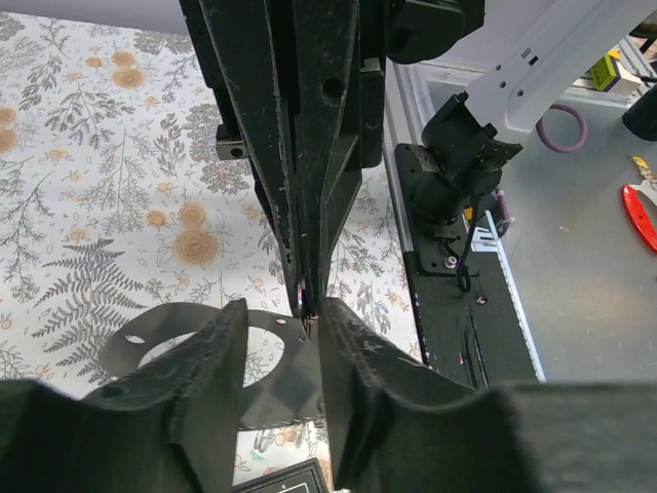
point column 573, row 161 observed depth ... 693 millimetres.
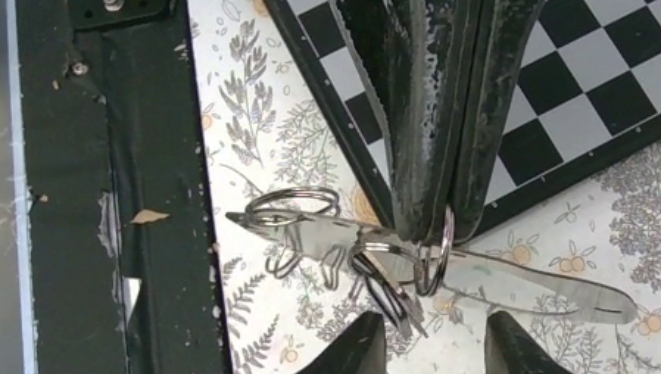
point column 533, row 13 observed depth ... 120 millimetres.
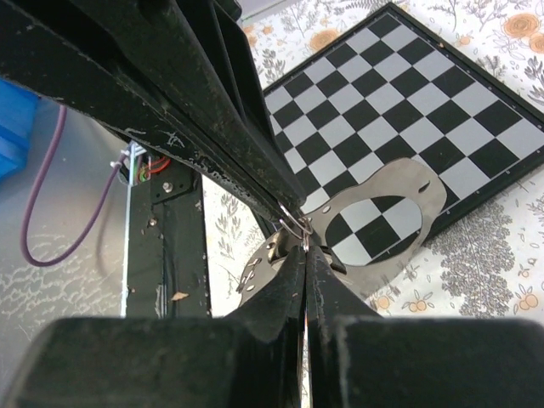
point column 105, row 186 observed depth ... 602 millimetres.
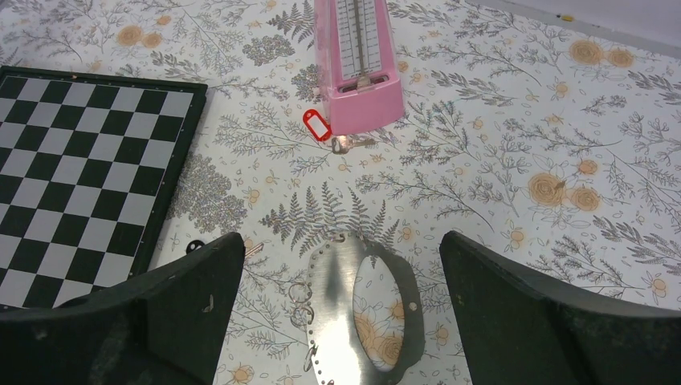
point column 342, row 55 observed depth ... 341 millimetres.
